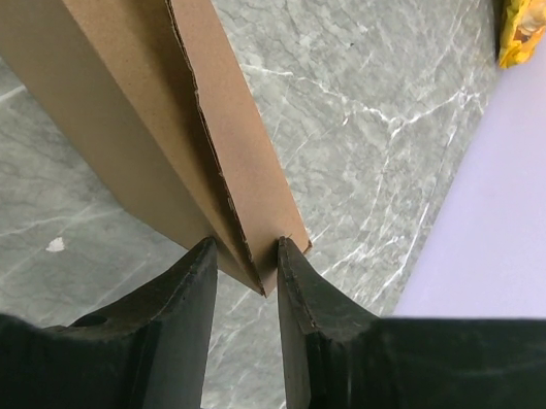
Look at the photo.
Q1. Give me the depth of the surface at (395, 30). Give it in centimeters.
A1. Roughly 40.3 cm

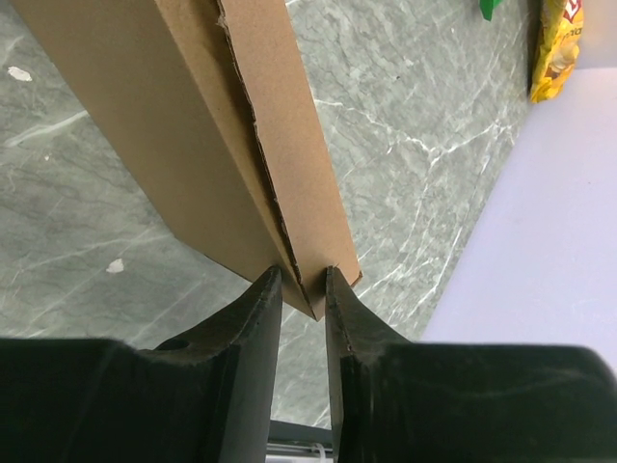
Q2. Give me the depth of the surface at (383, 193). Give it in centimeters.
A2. Roughly 38.6 cm

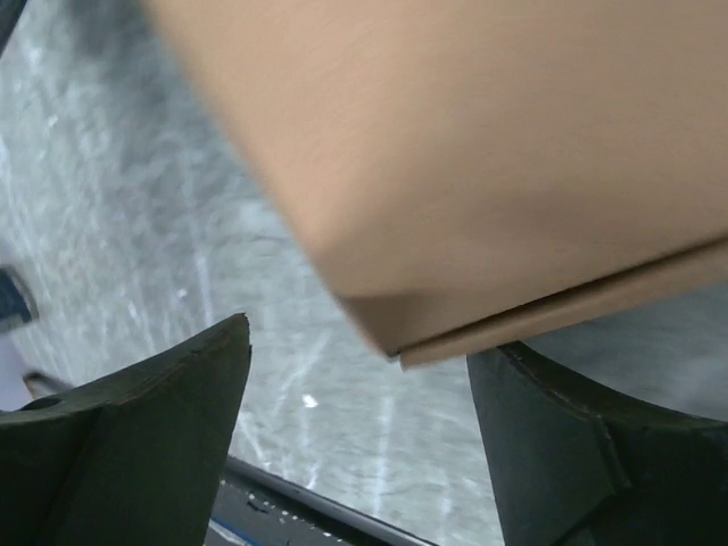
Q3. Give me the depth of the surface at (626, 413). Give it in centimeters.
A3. Roughly 7.0 cm

